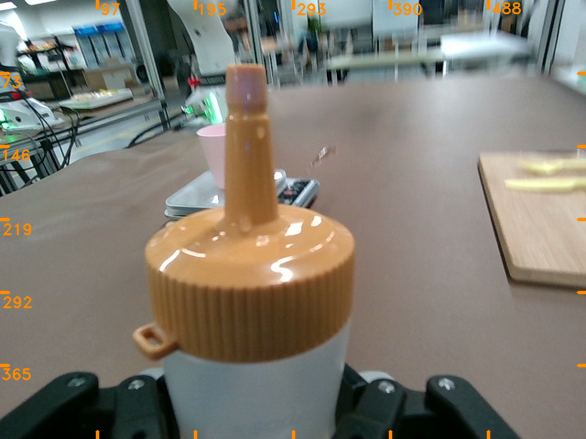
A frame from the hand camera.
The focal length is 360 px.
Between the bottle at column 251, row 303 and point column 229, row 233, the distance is 2.1 cm.
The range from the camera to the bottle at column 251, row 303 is 7.6 cm.
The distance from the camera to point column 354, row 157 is 69.1 cm.
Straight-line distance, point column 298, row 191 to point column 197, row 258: 44.8 cm.
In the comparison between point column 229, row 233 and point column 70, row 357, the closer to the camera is point column 229, row 233.
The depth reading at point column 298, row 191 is 52.6 cm.
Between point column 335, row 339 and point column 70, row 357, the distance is 31.3 cm.
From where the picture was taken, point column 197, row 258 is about 8.2 cm away.
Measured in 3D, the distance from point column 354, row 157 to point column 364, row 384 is 61.2 cm.
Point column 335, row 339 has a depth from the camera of 9.5 cm.
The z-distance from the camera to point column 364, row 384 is 11.3 cm.
